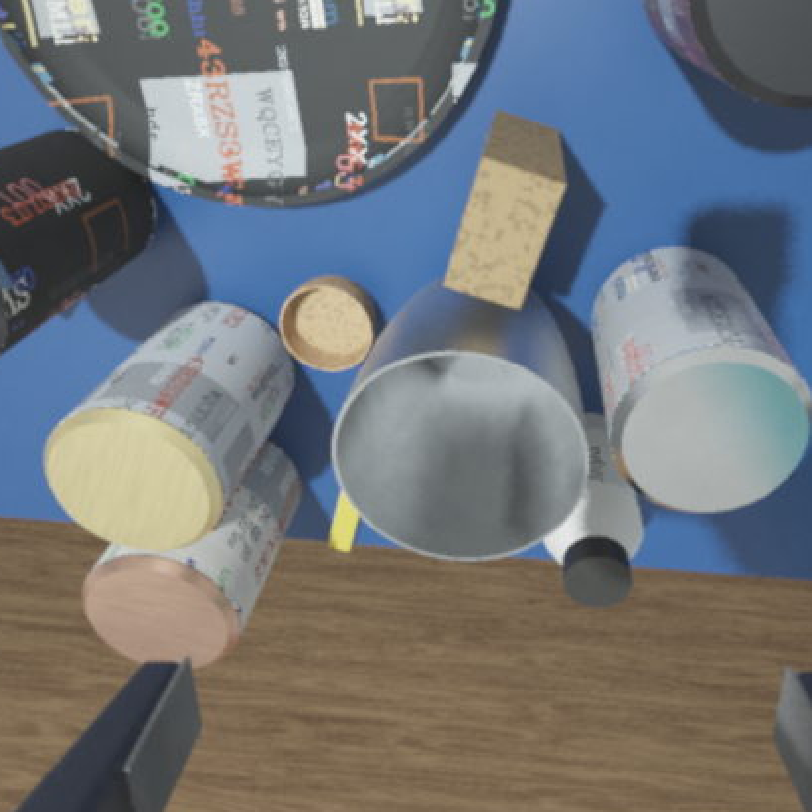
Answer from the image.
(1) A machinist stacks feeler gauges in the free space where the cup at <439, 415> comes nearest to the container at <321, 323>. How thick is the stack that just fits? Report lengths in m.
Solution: 0.014 m
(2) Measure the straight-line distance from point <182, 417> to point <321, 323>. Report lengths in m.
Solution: 0.099 m
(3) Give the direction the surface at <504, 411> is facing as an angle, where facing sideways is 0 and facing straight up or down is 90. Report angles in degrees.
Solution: 12°
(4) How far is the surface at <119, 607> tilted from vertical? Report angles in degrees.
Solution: 90°
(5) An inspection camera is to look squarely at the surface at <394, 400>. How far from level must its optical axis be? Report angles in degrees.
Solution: 8°
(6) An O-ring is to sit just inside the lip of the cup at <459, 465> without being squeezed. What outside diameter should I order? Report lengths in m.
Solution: 0.091 m
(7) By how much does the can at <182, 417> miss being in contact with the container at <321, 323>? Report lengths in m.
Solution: 0.009 m
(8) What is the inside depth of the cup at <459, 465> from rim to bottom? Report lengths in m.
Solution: 0.115 m
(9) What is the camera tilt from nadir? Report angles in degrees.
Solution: 33°
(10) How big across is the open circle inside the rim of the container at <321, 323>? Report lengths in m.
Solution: 0.044 m
